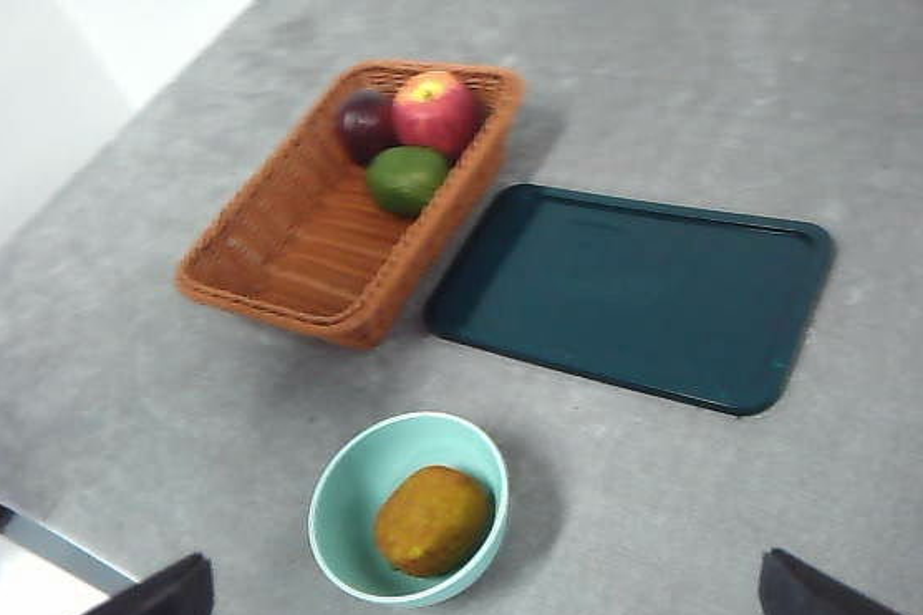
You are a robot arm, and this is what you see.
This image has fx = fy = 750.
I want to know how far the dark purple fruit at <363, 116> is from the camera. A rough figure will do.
63 cm
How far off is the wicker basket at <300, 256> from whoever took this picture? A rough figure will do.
65 cm
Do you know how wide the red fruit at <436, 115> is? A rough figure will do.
7 cm
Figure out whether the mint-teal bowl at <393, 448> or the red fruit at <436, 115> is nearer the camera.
the mint-teal bowl
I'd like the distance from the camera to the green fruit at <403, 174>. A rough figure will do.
59 cm
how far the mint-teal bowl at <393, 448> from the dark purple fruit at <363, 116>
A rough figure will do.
31 cm
